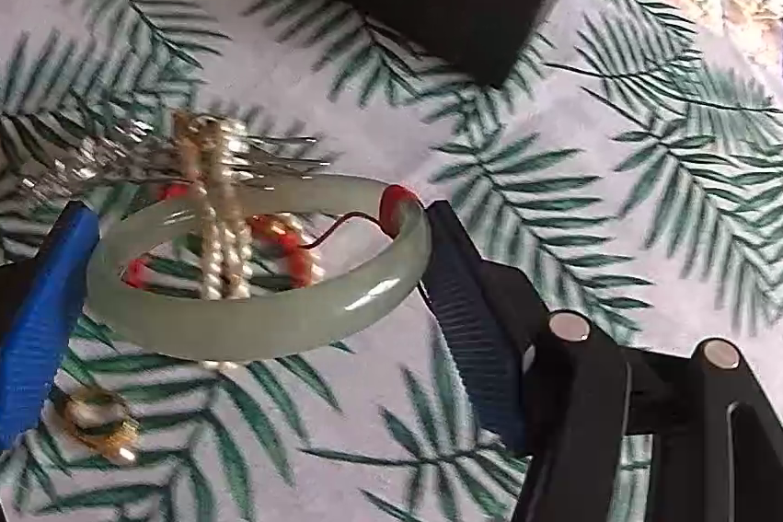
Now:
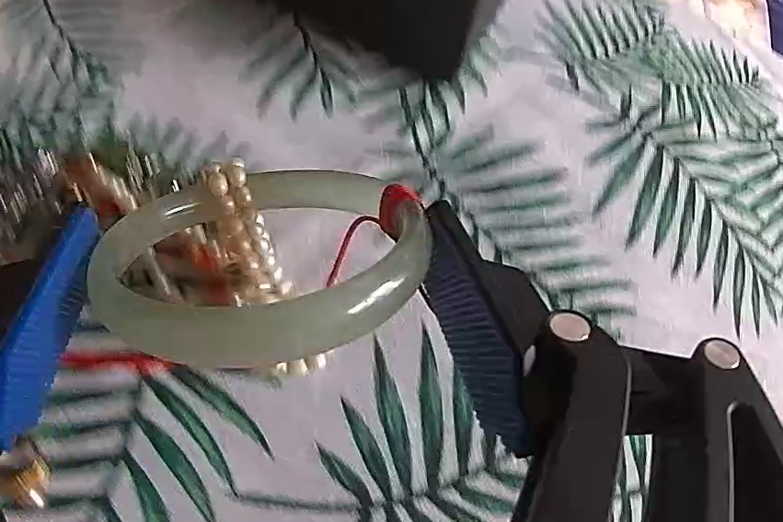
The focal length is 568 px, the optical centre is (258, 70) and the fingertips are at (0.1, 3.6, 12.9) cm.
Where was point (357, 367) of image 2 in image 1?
[412, 338]
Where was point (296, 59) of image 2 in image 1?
[363, 55]
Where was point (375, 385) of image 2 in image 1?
[430, 354]
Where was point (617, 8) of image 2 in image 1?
[649, 29]
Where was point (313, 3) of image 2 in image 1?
[379, 2]
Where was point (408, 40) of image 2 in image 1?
[468, 47]
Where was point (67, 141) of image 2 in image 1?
[150, 118]
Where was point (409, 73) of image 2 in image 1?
[464, 76]
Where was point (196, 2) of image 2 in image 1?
out of view
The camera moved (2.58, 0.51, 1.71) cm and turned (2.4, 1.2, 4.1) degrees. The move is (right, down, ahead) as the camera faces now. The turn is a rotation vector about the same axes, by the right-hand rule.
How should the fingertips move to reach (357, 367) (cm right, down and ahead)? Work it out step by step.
Match in image 1: (412, 338)
Lens distortion: too large to triangulate
Depth by eye ≈ 14.5 cm
Right of the camera ≈ 2.8 cm
Down from the camera ≈ 8.5 cm
Offset = (right, down, depth) - fingertips = (2.8, 8.5, 14.5) - (0.1, 3.6, 12.9) = (2.7, 4.9, 1.6) cm
Would closing now pinch that exact spot? no
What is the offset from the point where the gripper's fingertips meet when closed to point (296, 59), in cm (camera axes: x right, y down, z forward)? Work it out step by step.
Match in image 1: (363, 55)
Lens distortion: small
With the camera's turn undone = (363, 55) rotated by (-2.4, -1.2, -4.1) degrees = (350, 72)
Parallax in x = 350 - 296 = 54 px
Pixels from centre = 350 - 258 = 92 px
Depth = (focal length × move right - pixels from centre × move ahead) / parallax = (568 × 2.58 - 92 × 1.71) / 54 = (1465.44 - 157.32) / 54 = 1308.12 / 54 = 24.2 cm
Right of the camera = (x - centre x) × depth / focal length = (296 - 258) × 24.2 / 568 = 1.6 cm
Down from the camera = (y - centre y) × depth / focal length = (59 - 70) × 24.2 / 568 = -0.5 cm
Offset = (right, down, depth) - fingertips = (1.6, -0.5, 24.2) - (0.1, 3.6, 12.9) = (1.5, -4.1, 11.3) cm
Would closing now pinch that exact spot? no
